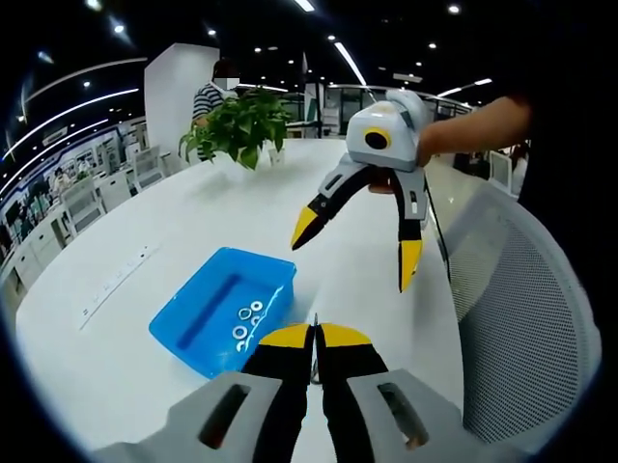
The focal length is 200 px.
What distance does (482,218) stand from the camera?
0.277 metres

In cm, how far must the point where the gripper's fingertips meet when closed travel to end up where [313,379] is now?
10.9

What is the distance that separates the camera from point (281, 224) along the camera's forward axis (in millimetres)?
435

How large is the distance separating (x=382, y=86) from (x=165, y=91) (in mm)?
5507

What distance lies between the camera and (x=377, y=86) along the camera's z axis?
4.681 metres

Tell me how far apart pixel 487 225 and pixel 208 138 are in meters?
0.755

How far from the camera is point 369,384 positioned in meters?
0.050

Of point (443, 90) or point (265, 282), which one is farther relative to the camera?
point (443, 90)

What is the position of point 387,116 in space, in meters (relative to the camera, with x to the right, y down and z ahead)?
(0.069, -0.107, 0.158)

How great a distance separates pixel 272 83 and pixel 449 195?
480.3cm

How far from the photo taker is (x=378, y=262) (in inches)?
12.82

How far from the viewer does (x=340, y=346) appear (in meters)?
0.080

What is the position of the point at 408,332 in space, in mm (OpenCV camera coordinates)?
(118, 124, 211)

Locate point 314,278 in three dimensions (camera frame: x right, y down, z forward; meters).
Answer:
(0.001, 0.069, 0.301)

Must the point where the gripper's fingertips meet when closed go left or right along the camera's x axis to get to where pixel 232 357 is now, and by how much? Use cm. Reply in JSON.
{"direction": "left", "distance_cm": 9.5}

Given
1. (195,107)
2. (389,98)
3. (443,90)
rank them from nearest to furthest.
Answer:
(389,98) → (195,107) → (443,90)

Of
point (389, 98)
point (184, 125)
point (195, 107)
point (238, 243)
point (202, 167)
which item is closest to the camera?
point (389, 98)

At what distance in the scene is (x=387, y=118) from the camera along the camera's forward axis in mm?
157

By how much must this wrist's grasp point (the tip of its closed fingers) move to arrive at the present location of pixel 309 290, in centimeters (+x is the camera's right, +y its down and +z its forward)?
(-0.9, 2.4, 16.4)

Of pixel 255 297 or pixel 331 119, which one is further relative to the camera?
pixel 331 119

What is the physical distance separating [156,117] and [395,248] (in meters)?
3.556

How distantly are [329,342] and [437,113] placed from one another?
6.596 metres

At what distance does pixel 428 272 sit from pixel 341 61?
5.437 m

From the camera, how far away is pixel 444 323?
21.3 cm

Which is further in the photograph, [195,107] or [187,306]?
[195,107]

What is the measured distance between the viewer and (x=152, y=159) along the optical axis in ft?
6.264

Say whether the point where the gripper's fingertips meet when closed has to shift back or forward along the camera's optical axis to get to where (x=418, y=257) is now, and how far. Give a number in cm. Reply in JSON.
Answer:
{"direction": "forward", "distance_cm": 6.0}
